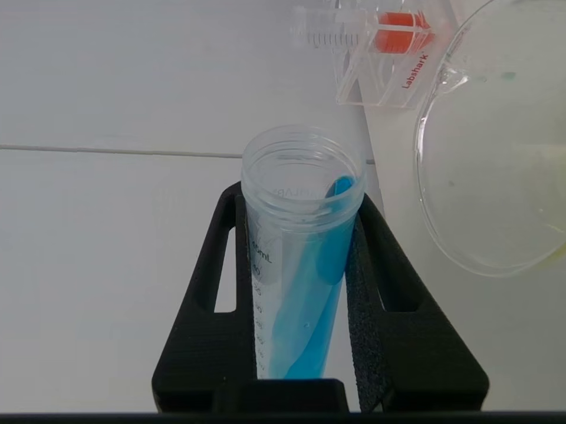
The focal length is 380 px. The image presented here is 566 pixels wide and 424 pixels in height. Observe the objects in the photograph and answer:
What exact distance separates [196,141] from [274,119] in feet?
0.320

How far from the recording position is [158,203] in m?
0.381

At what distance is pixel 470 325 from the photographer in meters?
0.305

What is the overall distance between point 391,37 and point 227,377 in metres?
0.289

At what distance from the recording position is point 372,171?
0.448 m

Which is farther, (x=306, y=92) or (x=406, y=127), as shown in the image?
(x=306, y=92)

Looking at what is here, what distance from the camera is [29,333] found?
12.15 inches

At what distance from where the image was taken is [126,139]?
0.403 meters

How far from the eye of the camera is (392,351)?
2.77 inches

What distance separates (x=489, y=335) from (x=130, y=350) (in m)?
0.284

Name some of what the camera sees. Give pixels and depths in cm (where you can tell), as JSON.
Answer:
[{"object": "beaker", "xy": [525, 135]}, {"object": "tube", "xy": [300, 265], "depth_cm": 11.3}]

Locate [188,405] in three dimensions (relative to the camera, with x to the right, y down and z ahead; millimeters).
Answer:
(-16, 34, 65)

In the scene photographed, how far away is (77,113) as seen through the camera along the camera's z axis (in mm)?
404

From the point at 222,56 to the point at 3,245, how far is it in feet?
1.063

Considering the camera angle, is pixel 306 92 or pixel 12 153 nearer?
pixel 12 153

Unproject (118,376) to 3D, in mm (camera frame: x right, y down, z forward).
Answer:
(-137, 136, 308)

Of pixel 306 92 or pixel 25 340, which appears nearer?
pixel 25 340

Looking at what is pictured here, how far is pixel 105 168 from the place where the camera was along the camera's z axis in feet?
1.266
